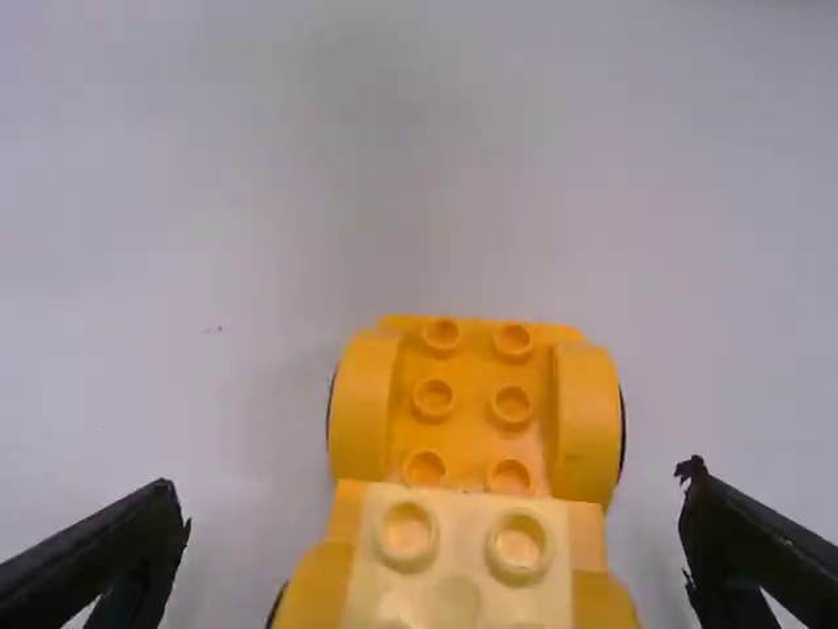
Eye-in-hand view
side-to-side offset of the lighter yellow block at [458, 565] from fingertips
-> Right: 0.4 centimeters.
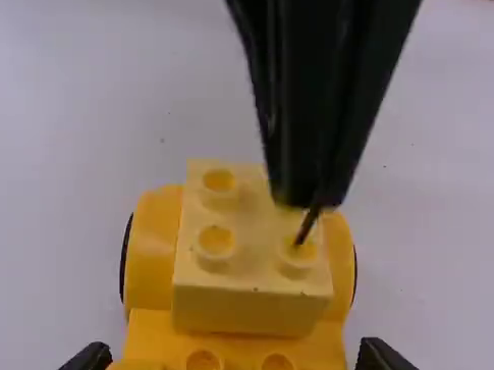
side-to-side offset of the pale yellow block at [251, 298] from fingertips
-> Right: 0.2 centimeters.
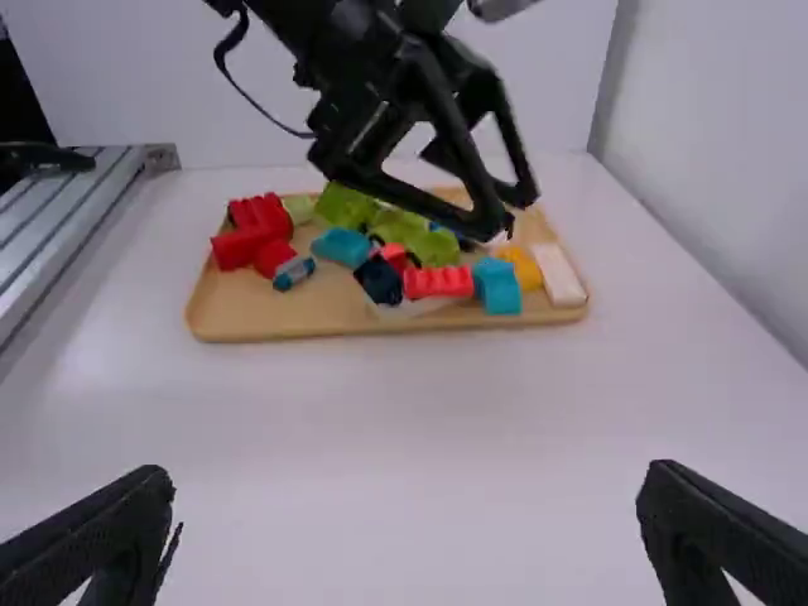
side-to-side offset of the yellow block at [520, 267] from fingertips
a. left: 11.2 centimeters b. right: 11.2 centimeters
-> b.
